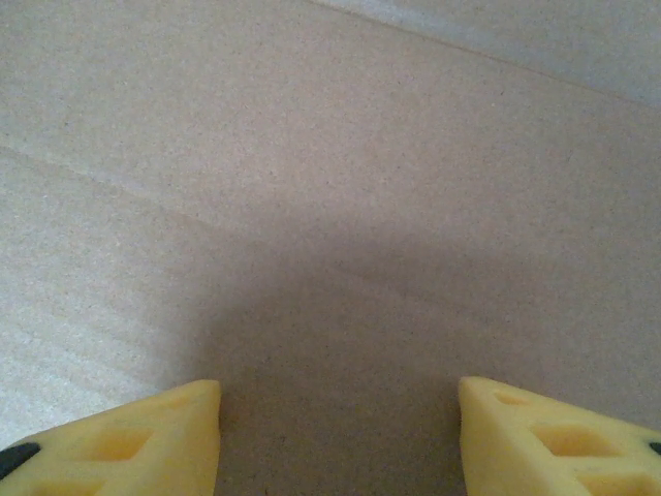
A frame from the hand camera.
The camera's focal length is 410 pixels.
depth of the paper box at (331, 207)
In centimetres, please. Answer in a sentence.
The range from the camera to the paper box at (331, 207) is 10.2 cm.

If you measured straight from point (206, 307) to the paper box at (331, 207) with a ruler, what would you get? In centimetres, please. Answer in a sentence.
The segment joining point (206, 307) and the paper box at (331, 207) has a length of 3.9 cm.

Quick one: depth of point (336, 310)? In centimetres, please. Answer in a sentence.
Point (336, 310) lies at roughly 9.8 cm from the camera.

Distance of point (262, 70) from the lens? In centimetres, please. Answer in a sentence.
The camera sees point (262, 70) at a depth of 11.0 cm.

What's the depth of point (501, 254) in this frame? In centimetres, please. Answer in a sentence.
Seen from the camera, point (501, 254) lies at a depth of 9.9 cm.

